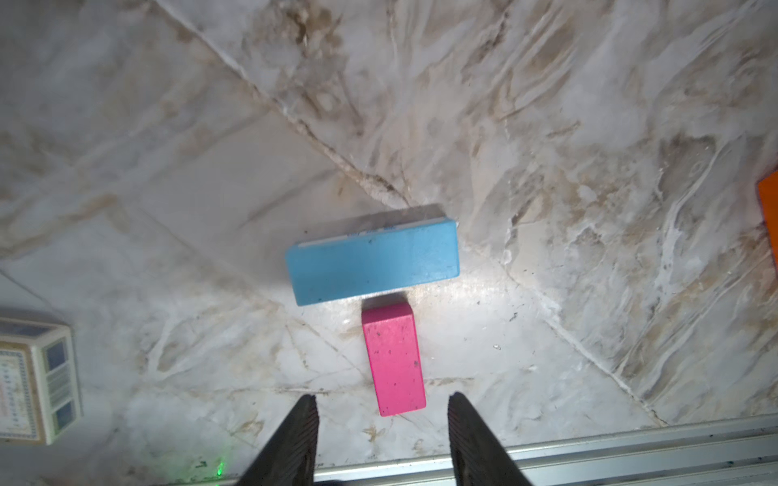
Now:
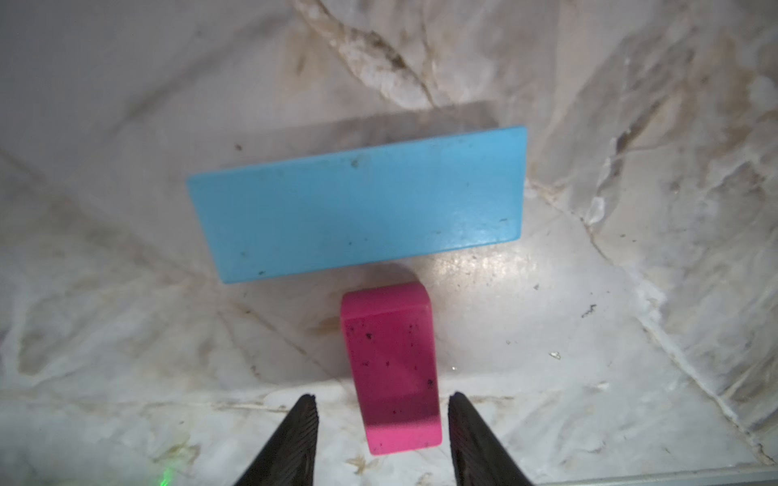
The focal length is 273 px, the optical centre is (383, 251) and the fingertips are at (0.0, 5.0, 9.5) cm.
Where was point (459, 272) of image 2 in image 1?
[430, 295]
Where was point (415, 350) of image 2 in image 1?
[406, 343]
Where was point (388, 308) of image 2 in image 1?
[389, 319]
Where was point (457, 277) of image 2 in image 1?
[429, 298]
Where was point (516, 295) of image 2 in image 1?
[466, 308]
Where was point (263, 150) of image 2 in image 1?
[318, 232]
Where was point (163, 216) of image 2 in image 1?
[260, 269]
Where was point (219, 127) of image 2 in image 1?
[296, 222]
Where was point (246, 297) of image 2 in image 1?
[303, 315]
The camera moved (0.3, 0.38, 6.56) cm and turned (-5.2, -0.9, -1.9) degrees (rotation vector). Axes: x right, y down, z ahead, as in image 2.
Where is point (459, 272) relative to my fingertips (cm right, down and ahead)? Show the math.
In image 1: (430, 295)
Lens distortion: small
With the camera's turn undone = (430, 295) rotated by (5.2, 0.9, 1.9) degrees = (433, 272)
Parallax in x = 433 - 459 = -26 px
Pixels from centre = 433 - 383 = 50 px
Depth = (focal length × move right - pixels from centre × move ahead) / parallax = (273 × 0.3 - 50 × 6.56) / (-26) = (81.9 - 328) / (-26) = -246.1 / (-26) = 9.5 cm
Right of the camera = (x - centre x) × depth / focal length = (459 - 383) × 9.5 / 273 = 2.6 cm
Down from the camera = (y - centre y) × depth / focal length = (272 - 251) × 9.5 / 273 = 0.7 cm
From the fingertips = (right, down, depth) - fingertips = (2.6, 0.7, 9.5) - (0.0, 5.0, 9.5) = (2.6, -4.3, 0.0) cm
If I closed now, would that point be between the fingertips? no
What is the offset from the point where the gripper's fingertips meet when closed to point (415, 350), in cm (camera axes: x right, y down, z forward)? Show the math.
In image 1: (406, 343)
Lens distortion: small, but non-square pixels can throw off triangulation
Depth ≈ 8.8 cm
Right of the camera ≈ 1.0 cm
Down from the camera ≈ 3.0 cm
From the fingertips = (right, down, depth) - fingertips = (1.0, 3.0, 8.8) - (0.0, 5.0, 9.5) = (1.0, -2.0, -0.7) cm
If I closed now, would that point be between the fingertips? no
